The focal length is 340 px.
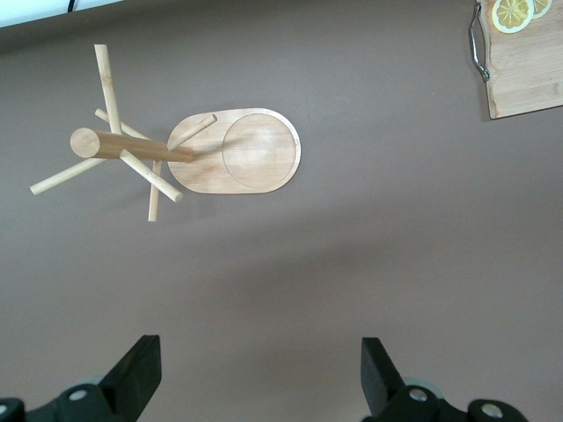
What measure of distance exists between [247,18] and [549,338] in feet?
2.469

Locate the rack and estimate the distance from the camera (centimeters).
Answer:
[237, 154], 55.8 centimeters

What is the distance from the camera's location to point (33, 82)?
0.552m

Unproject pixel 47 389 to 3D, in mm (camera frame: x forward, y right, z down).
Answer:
(627, -440, 324)

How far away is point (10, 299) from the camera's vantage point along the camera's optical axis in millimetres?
604

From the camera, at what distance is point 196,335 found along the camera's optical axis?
60.9 cm

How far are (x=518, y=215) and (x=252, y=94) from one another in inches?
19.24

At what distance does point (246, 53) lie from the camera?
1.776ft

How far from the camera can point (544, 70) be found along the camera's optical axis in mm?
524

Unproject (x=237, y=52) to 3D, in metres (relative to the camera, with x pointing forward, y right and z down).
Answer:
(0.541, -0.074, -0.259)

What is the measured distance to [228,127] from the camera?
0.553 meters

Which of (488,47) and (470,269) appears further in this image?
(470,269)

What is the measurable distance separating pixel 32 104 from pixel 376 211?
23.49 inches

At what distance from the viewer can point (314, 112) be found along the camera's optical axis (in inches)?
21.74

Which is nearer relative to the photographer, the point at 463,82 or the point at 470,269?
the point at 463,82

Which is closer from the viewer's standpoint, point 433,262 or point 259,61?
point 259,61

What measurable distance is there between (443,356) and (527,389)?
0.547 ft

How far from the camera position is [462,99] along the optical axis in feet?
1.793
